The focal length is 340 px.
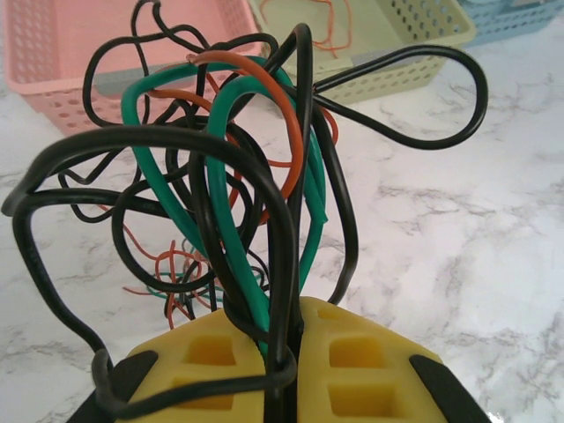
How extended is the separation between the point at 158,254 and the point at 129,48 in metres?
0.249

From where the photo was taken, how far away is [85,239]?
1.014 feet

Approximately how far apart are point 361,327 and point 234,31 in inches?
15.04

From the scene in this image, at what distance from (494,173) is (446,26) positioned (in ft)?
0.547

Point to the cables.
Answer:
[265,203]

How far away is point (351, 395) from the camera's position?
0.190 feet

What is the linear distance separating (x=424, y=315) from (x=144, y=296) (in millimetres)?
248

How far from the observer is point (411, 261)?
12.87 inches

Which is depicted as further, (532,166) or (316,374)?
(532,166)

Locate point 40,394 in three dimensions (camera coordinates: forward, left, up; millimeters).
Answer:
(261, 184, -140)

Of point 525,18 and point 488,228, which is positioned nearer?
point 488,228

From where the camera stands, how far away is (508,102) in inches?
16.36

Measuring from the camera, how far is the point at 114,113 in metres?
0.323

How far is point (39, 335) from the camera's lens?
0.276 m

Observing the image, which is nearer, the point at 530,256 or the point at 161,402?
the point at 161,402

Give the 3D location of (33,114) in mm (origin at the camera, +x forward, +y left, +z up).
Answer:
(354, 257, 101)

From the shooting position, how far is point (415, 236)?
337 millimetres

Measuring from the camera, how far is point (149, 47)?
39.6cm
